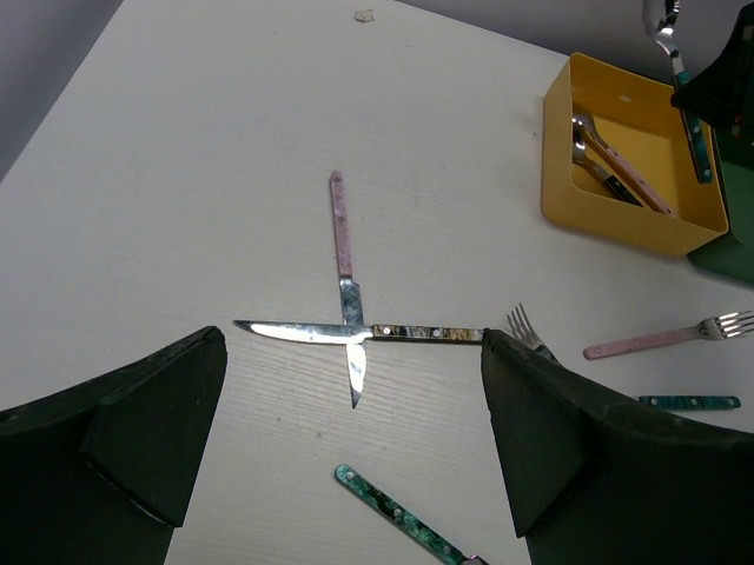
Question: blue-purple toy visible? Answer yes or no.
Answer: No

